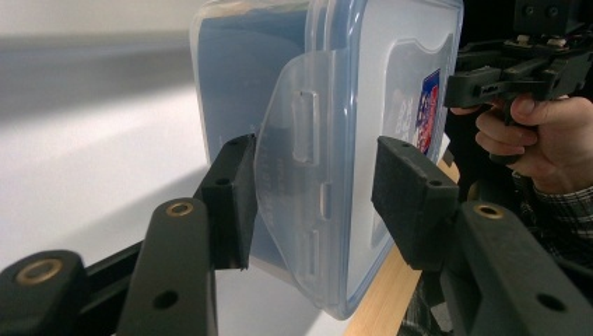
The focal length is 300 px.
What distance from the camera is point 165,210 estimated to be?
0.254 ft

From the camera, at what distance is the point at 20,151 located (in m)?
0.15

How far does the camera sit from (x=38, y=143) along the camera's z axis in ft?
0.50

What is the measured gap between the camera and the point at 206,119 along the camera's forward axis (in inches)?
6.29

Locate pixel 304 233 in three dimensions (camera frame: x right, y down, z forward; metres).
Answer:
(0.003, 0.029, 0.134)

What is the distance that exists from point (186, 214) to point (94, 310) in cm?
2.7

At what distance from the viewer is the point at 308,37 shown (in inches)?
3.93

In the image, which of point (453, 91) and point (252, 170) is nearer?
point (252, 170)

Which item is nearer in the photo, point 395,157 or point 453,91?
point 395,157

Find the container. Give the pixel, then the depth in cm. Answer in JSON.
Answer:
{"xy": [238, 77], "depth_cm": 13.3}

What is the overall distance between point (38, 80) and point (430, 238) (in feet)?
0.69

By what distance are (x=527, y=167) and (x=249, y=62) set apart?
0.913 ft

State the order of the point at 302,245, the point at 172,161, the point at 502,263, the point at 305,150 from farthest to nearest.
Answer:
the point at 172,161
the point at 302,245
the point at 305,150
the point at 502,263

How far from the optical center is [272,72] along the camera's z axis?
0.393ft

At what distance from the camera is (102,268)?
0.229 ft

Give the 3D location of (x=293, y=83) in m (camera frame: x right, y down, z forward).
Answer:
(-0.001, -0.031, 0.110)

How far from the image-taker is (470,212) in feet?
0.24

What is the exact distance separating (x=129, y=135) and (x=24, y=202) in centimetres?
6.3
